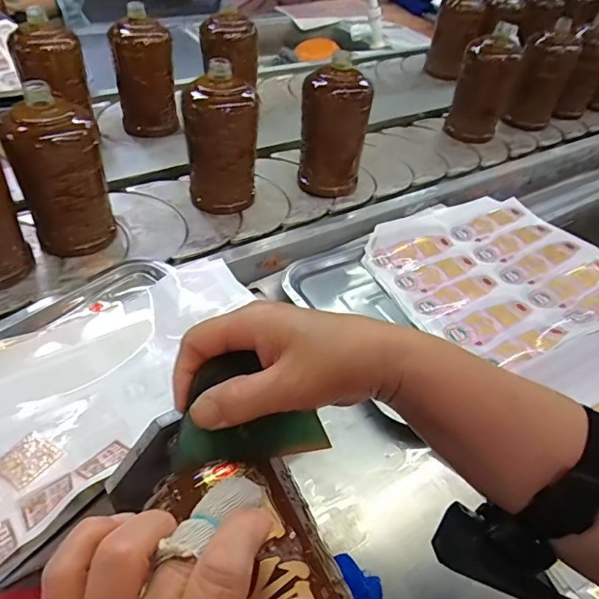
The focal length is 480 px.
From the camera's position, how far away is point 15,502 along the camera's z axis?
0.327 m

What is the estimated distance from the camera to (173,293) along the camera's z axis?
485mm

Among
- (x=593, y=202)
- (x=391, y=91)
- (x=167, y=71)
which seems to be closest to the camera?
(x=167, y=71)

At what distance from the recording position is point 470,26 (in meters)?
1.091

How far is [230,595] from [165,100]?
2.474 ft

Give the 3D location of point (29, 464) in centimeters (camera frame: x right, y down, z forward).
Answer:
(-19.8, 12.1, 35.3)

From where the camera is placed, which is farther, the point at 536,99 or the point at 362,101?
the point at 536,99

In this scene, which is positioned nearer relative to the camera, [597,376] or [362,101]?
[597,376]

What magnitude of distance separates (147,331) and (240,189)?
278 mm

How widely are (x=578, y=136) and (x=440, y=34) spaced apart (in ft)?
1.303

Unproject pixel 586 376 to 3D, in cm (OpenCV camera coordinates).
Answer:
(29.3, 7.8, 49.0)

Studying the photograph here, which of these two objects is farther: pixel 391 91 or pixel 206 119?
pixel 391 91

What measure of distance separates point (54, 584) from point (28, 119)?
0.445 meters

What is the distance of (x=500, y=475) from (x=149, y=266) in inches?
15.32

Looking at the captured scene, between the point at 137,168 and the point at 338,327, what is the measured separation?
1.811 ft

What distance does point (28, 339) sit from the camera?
43.7cm

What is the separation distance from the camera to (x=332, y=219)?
661 mm

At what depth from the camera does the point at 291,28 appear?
1.486m

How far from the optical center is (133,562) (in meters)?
0.183

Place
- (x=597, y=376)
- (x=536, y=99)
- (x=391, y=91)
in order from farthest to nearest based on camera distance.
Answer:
(x=391, y=91), (x=536, y=99), (x=597, y=376)

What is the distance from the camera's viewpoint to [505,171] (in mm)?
824

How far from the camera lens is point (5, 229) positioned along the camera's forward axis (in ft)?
1.644

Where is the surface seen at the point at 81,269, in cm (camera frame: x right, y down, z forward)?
(-25.0, -3.4, 55.2)
